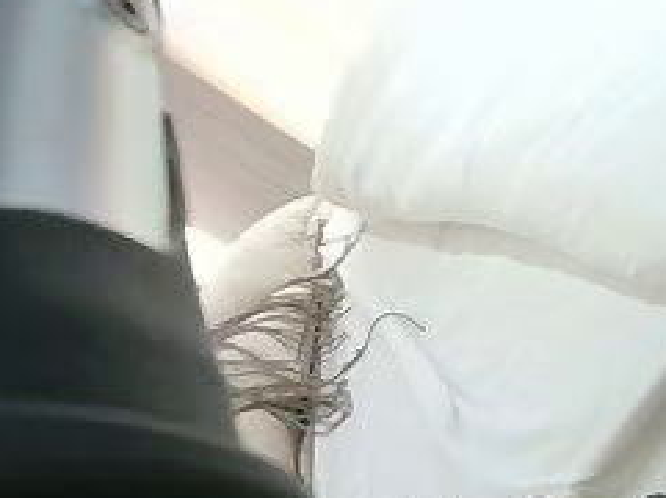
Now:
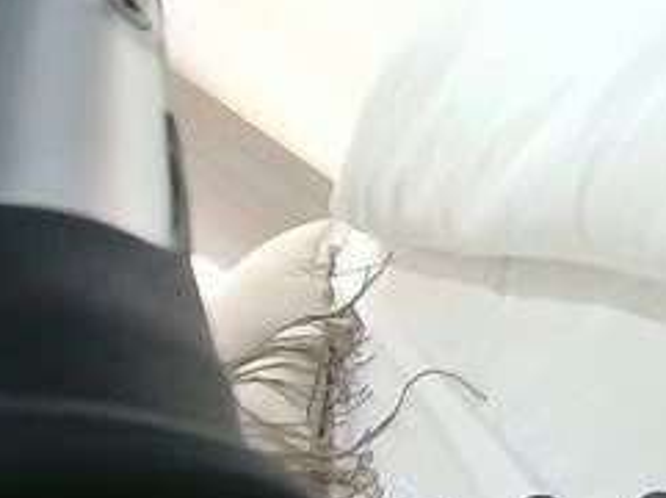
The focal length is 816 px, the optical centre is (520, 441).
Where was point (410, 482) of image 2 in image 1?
[375, 403]
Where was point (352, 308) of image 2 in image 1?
[335, 271]
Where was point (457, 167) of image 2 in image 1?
[399, 154]
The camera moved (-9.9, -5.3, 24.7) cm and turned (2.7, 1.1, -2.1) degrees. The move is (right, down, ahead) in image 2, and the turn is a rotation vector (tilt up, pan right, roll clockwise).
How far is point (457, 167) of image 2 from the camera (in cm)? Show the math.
In image 1: (399, 154)
Lens distortion: small
Without the rotation = (399, 154) rotated by (-2.7, -1.1, 2.1) degrees = (395, 191)
Parallax in x = 395 - 457 = -62 px
Pixels from centre = 395 - 520 = -125 px
Depth = (focal length * move right - pixels from centre * move ahead) / parallax = (816 * (-9.9) - (-125) * 24.7) / (-62) = (-8078.4 - (-3087.5)) / (-62) = -4990.9 / (-62) = 80.5 cm
